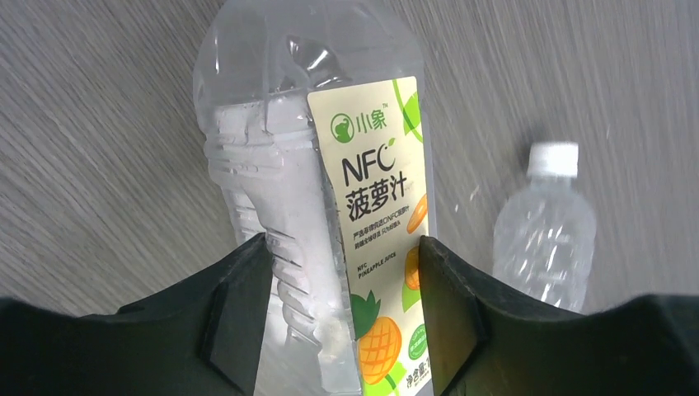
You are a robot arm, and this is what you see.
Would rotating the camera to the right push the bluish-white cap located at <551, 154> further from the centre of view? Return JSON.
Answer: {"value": "no"}
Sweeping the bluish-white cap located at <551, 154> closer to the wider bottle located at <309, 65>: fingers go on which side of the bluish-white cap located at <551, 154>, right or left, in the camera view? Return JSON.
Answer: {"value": "right"}
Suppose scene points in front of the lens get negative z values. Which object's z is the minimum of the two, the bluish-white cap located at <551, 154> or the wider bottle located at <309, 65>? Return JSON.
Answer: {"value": "the bluish-white cap"}
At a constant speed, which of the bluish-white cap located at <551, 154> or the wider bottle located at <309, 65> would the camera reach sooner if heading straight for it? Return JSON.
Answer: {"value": "the wider bottle"}
